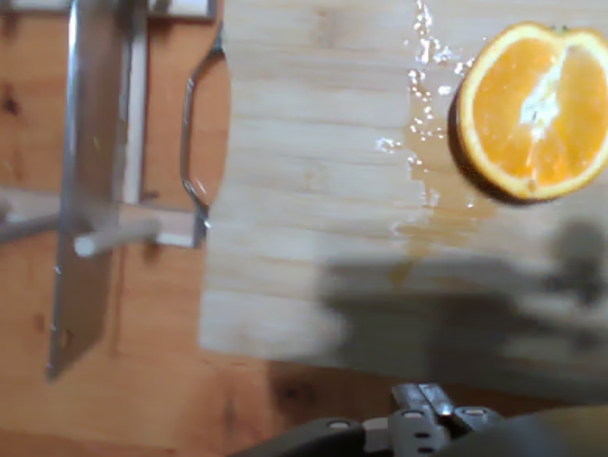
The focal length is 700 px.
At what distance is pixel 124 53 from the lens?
14.53 inches

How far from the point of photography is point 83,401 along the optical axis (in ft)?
1.361

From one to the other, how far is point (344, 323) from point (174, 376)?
0.107 m

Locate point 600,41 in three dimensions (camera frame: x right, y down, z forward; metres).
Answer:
(0.131, -0.082, 0.315)

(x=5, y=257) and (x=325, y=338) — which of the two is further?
(x=5, y=257)

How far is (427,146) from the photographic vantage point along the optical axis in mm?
363

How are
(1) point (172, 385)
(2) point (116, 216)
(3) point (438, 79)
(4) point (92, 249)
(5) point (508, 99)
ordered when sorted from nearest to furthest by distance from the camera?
(4) point (92, 249) < (5) point (508, 99) < (3) point (438, 79) < (2) point (116, 216) < (1) point (172, 385)

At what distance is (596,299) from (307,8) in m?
0.210

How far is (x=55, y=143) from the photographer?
40.2 centimetres

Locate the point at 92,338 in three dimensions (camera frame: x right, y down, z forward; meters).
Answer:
(-0.108, 0.057, 0.361)

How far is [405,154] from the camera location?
0.365m

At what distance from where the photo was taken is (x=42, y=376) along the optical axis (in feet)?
1.365

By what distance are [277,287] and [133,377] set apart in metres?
0.105

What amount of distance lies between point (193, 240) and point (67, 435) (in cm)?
14.7

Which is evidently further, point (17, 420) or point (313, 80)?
point (17, 420)

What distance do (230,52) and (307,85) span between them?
0.143ft

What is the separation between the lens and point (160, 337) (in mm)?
406

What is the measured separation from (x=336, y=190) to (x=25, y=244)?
0.185 meters

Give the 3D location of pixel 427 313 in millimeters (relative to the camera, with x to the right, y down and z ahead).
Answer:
(65, 45, 374)

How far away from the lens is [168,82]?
392 millimetres

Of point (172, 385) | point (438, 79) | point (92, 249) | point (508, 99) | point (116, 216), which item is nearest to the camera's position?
point (92, 249)

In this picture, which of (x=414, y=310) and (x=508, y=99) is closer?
(x=508, y=99)

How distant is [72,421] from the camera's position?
1.367 feet
